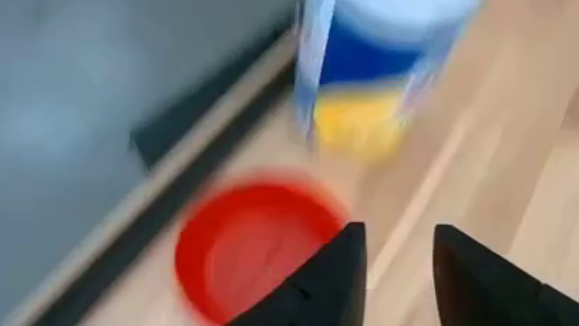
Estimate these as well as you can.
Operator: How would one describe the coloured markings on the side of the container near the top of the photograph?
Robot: Blue and yellow areas
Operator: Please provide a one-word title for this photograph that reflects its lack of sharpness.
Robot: Blur
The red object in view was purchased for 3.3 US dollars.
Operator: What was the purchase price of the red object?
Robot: The red object was purchased for 3.3 US dollars.
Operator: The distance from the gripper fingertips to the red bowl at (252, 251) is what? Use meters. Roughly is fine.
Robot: 0.26 meters
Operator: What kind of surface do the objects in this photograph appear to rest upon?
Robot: They appear to rest upon a light brown, wood-like surface.
